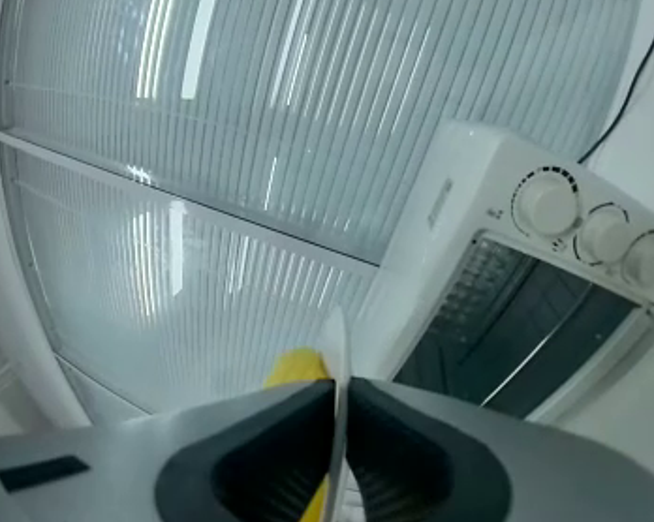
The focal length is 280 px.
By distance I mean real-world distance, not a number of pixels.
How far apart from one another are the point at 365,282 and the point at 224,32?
1.760 ft

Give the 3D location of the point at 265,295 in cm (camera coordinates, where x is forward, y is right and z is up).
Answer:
(63.2, -13.7, -7.9)

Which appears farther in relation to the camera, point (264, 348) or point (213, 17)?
point (264, 348)

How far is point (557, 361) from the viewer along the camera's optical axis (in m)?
0.302

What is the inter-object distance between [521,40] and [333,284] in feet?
1.842

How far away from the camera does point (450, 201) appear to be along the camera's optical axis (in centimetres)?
23.3

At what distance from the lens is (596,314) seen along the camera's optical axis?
26.2 centimetres

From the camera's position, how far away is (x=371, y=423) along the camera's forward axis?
0.086 meters

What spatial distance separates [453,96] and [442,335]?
455 mm

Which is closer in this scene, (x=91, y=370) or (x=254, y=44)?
(x=254, y=44)

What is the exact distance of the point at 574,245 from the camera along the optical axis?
0.179 meters

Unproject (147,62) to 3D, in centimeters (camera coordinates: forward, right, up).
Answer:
(43.1, -36.0, 38.3)

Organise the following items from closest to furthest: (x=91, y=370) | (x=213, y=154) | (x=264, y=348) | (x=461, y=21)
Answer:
(x=461, y=21), (x=213, y=154), (x=264, y=348), (x=91, y=370)

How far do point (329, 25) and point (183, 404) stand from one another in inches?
48.74

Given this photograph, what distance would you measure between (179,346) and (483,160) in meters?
0.899

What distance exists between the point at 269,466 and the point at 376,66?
1.601 feet

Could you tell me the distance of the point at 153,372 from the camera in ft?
3.008

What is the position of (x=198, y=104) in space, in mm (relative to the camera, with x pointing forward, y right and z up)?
(459, -243, 288)

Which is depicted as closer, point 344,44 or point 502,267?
point 344,44

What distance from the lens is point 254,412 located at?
0.077 m

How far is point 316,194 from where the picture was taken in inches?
19.76

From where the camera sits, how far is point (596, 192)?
0.157m

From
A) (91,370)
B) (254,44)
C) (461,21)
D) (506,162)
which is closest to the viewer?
(506,162)
